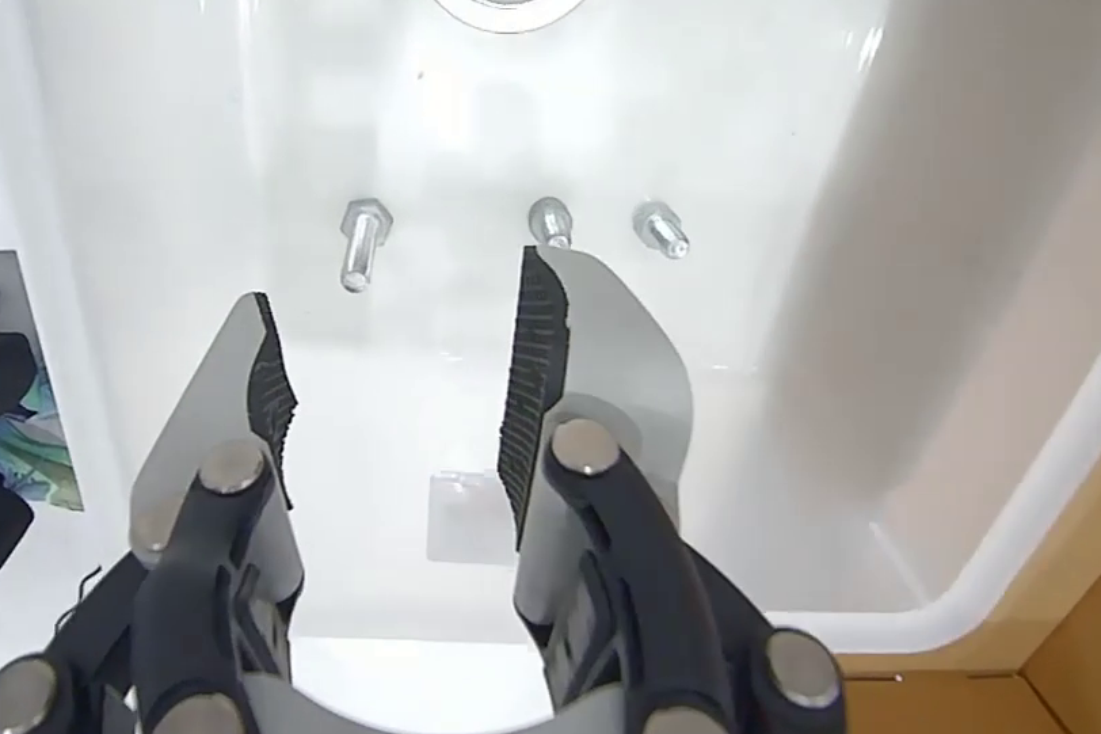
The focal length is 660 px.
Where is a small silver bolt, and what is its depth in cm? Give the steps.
Pixel: (366, 224)
Opposite edges: (343, 286), (376, 200)
Apparent size = sqrt((376 - 343)^2 + (286 - 200)^2) = 92 px
True size ≈ 2.8 cm
Depth = focal length * true size / apparent size = 660 * 2.8 / 92 = 20.1 cm
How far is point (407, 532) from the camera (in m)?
0.16
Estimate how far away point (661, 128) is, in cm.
18.4
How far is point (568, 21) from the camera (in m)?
0.17
